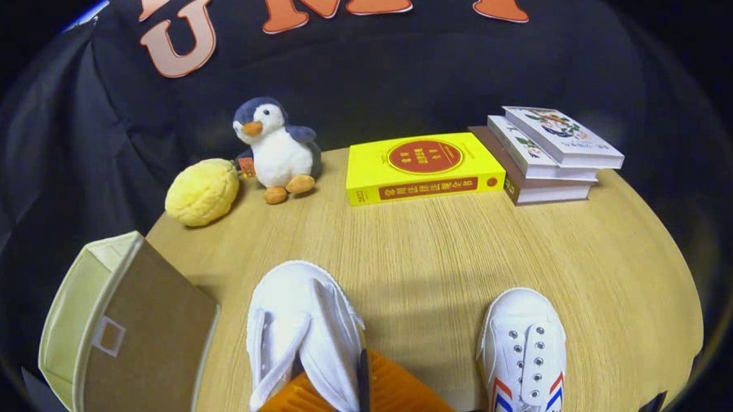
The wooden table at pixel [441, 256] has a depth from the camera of 324 millimeters.
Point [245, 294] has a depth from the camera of 328 millimeters.
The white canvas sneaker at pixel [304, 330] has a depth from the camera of 110 millimeters.
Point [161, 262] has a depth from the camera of 226 millimeters.
